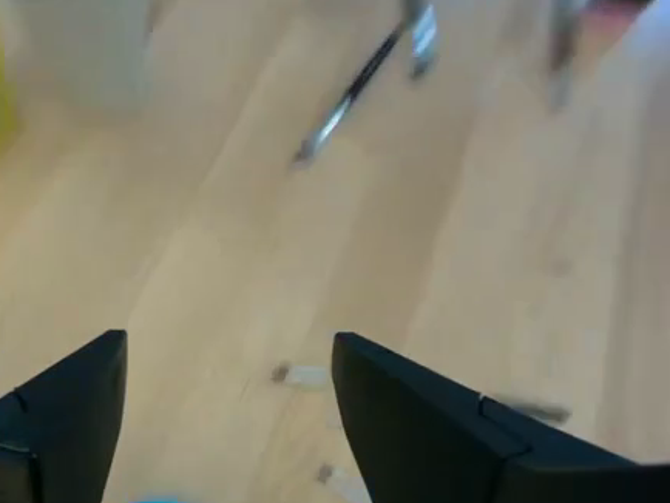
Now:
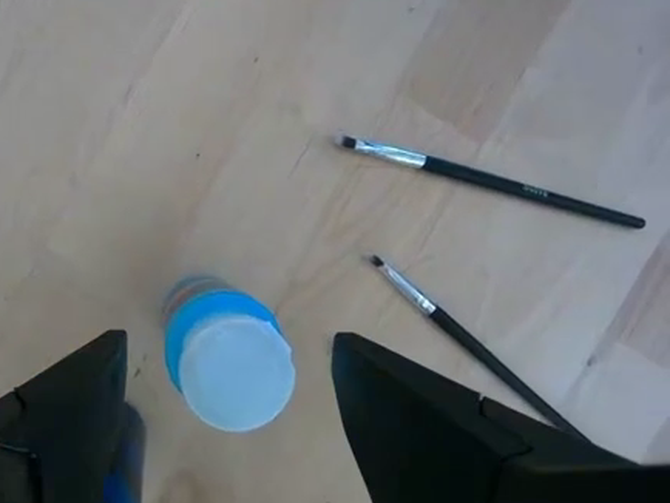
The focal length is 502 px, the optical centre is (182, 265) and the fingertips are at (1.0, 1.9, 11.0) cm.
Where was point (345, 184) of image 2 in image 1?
[284, 408]
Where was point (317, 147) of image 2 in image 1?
[256, 381]
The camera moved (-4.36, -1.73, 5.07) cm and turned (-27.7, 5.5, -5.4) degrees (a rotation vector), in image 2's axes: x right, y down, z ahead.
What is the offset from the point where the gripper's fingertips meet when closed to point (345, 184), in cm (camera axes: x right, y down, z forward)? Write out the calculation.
In image 1: (284, 408)
Lens distortion: small
Corrected for the turn = (284, 408) rotated by (27.7, -5.5, 5.4) degrees = (230, 167)
Disparity in x = 230 - 345 = -115 px
Pixels from centre = 230 - 182 = 48 px
Depth = (focal length * move right - pixels from centre * move ahead) / disparity = (502 * (-4.36) - 48 * 5.07) / (-115) = (-2188.72 - 243.36) / (-115) = -2432.08 / (-115) = 21.1 cm
Right of the camera = (x - centre x) * depth / focal length = (345 - 182) * 21.1 / 502 = 6.9 cm
Down from the camera = (y - centre y) * depth / focal length = (184 - 265) * 21.1 / 502 = -3.4 cm
Offset = (right, down, depth) - fingertips = (6.9, -3.4, 21.1) - (1.0, 1.9, 11.0) = (5.9, -5.3, 10.1) cm
Would the fingertips close on that exact spot? no
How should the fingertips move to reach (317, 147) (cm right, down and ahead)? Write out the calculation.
In image 1: (256, 381)
Lens distortion: small
Corrected for the turn = (256, 381) rotated by (27.7, -5.5, 5.4) degrees = (207, 138)
Disparity in x = 207 - 317 = -110 px
Pixels from centre = 207 - 182 = 25 px
Depth = (focal length * move right - pixels from centre * move ahead) / disparity = (502 * (-4.36) - 25 * 5.07) / (-110) = (-2188.72 - 126.75) / (-110) = -2315.47 / (-110) = 21.0 cm
Right of the camera = (x - centre x) * depth / focal length = (317 - 182) * 21.0 / 502 = 5.6 cm
Down from the camera = (y - centre y) * depth / focal length = (147 - 265) * 21.0 / 502 = -4.9 cm
Offset = (right, down, depth) - fingertips = (5.6, -4.9, 21.0) - (1.0, 1.9, 11.0) = (4.6, -6.8, 10.0) cm
Would the fingertips close on that exact spot? no
